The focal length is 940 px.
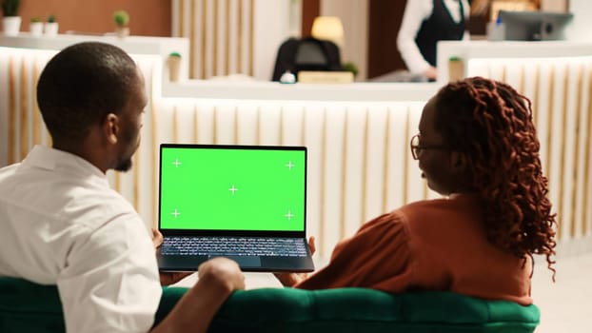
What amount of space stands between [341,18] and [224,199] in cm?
773

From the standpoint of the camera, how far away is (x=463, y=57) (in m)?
4.52

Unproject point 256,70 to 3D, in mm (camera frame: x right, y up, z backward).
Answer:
(-320, 775, -7633)

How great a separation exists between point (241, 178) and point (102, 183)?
45.0 inches

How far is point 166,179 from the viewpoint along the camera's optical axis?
2.63m

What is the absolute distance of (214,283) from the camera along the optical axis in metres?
1.40

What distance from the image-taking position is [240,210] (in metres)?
2.61

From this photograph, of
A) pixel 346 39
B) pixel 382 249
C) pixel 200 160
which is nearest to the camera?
pixel 382 249

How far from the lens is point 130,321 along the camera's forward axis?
138 centimetres

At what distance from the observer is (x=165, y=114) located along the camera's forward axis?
438 cm

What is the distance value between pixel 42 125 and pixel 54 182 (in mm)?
3099

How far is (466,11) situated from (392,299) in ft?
16.5

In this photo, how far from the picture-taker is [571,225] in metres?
5.24

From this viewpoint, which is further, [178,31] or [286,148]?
[178,31]

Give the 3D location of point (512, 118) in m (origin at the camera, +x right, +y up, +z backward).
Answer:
(0.38, 0.08, -1.65)

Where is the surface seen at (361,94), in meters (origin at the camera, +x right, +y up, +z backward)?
(0.30, 0.33, -4.30)

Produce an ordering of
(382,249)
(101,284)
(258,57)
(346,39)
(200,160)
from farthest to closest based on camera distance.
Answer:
(346,39) > (258,57) > (200,160) > (382,249) > (101,284)

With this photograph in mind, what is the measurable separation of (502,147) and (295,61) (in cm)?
503

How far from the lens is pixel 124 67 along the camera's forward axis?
5.18 ft

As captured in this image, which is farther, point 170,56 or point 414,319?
point 170,56

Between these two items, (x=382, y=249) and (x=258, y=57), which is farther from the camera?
(x=258, y=57)

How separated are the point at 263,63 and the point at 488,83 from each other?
236 inches

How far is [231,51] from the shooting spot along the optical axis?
7.63 metres
